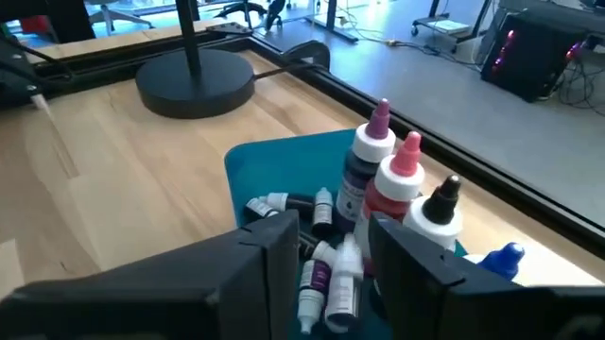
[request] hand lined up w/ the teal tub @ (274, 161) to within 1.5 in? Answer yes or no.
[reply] no
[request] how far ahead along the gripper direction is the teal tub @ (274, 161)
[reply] Close to 5.9 in.
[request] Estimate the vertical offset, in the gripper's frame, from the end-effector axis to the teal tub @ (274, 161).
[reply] Move the gripper 1.1 in down.
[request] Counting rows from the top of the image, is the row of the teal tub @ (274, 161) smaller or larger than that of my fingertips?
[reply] The row number is smaller for the teal tub @ (274, 161).
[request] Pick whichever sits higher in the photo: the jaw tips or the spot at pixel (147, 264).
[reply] In the photo, the jaw tips appear higher than the spot at pixel (147, 264).
